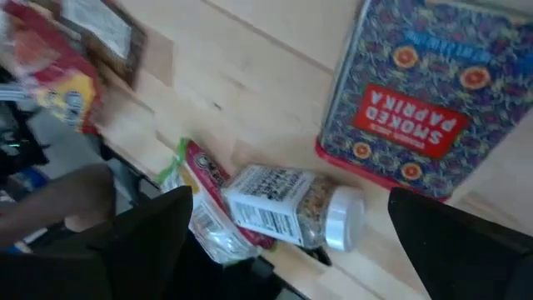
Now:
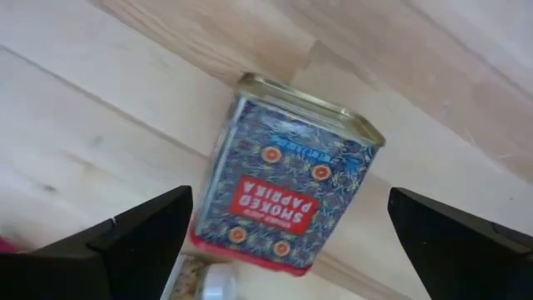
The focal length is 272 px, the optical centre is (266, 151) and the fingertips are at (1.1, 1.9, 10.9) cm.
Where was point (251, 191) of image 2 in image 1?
[378, 102]
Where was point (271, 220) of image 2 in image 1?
[402, 138]
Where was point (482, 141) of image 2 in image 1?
out of view
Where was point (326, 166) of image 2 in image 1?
[482, 68]
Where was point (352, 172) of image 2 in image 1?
[527, 77]
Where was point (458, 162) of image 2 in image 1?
out of view
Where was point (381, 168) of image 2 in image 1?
out of view
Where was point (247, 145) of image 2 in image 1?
[375, 46]
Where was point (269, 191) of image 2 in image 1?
[400, 103]
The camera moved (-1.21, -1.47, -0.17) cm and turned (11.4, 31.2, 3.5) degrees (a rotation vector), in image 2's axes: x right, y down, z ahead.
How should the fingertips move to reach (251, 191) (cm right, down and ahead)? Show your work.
In image 1: (378, 102)
Lens distortion: small
Corrected for the turn = (378, 102) rotated by (-11.4, -31.2, -3.5) degrees = (222, 157)
Shift in y = 157 - 191 = -34 px
Pixels from centre = 157 - 151 = 6 px
Depth = (focal length · move down - pixels from centre · move ahead) / shift = (272 · (-1.47) - 6 · (-0.17)) / (-34) = (-399.84 - (-1.02)) / (-34) = -398.82 / (-34) = 11.7 cm
Right of the camera = (x - centre x) · depth / focal length = (251 - 266) · 11.7 / 272 = -0.6 cm
Down from the camera = (y - centre y) · depth / focal length = (191 - 151) · 11.7 / 272 = 1.7 cm
From the fingertips = (right, down, depth) - fingertips = (-0.6, 1.7, 11.7) - (1.1, 1.9, 10.9) = (-1.7, -0.2, 0.8) cm
Would closing now pinch that exact spot? maybe
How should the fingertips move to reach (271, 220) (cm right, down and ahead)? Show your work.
In image 1: (402, 138)
Lens distortion: small
Corrected for the turn = (402, 138) rotated by (-11.4, -31.2, -3.5) degrees = (245, 189)
Shift in y = 189 - 220 = -31 px
Pixels from centre = 189 - 151 = 38 px
Depth = (focal length · move down - pixels from centre · move ahead) / shift = (272 · (-1.47) - 38 · (-0.17)) / (-31) = (-399.84 - (-6.46)) / (-31) = -393.38 / (-31) = 12.7 cm
Right of the camera = (x - centre x) · depth / focal length = (271 - 266) · 12.7 / 272 = 0.2 cm
Down from the camera = (y - centre y) · depth / focal length = (220 - 151) · 12.7 / 272 = 3.2 cm
From the fingertips = (right, down, depth) - fingertips = (0.2, 3.2, 12.7) - (1.1, 1.9, 10.9) = (-0.9, 1.3, 1.8) cm
Would closing now pinch that exact spot? no
